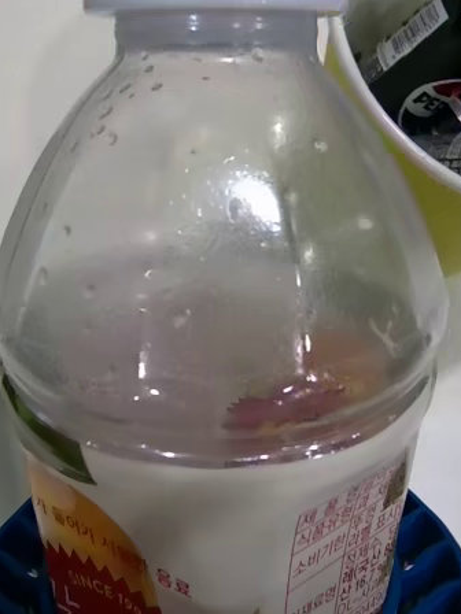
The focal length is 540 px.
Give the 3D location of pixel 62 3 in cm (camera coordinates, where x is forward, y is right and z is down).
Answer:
(49.3, -15.4, -27.9)

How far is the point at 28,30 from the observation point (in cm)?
48.7

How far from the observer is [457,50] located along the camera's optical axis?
0.932 ft

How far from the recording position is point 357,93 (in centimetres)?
22.8

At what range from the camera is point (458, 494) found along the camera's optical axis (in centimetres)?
41.5

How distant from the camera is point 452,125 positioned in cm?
33.2

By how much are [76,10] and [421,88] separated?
345mm

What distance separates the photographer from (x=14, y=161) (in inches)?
18.18

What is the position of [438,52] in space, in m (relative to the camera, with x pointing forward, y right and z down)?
(0.288, 0.111, -0.136)

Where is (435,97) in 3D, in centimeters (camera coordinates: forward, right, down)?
(31.0, 11.8, -12.1)

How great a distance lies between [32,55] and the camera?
48.2 centimetres

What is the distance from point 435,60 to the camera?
292 mm

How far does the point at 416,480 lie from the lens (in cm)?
41.6
